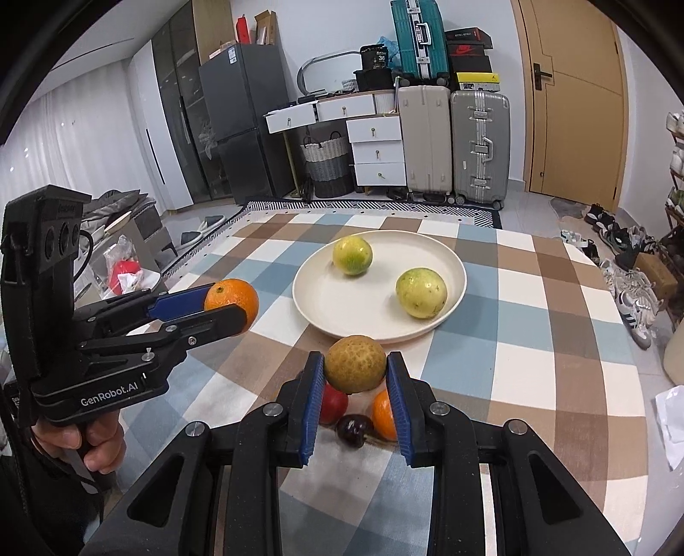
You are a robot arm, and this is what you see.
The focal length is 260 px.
The plate located at (325, 299) vs the brown fruit located at (357, 363): is the first one nearer the camera?
A: No B: Yes
=> A: No
The surface at (168, 261) vs the surface at (536, 305): is the first one nearer the camera?
A: Yes B: No
=> B: No
The surface at (260, 445) vs the surface at (207, 185): is the first one nearer the camera?
A: Yes B: No
=> A: Yes
The surface at (552, 399) vs the surface at (147, 178): is the first one nearer the camera?
A: Yes B: No
=> A: Yes
Distance between the brown fruit located at (357, 363) and the plate located at (325, 299) please
A: 0.146 m B: 0.205 m
=> B: 0.205 m
How far back from the lens is the surface at (199, 266)?
A: 0.439 m B: 0.311 m C: 0.620 m
=> A: 0.439 m
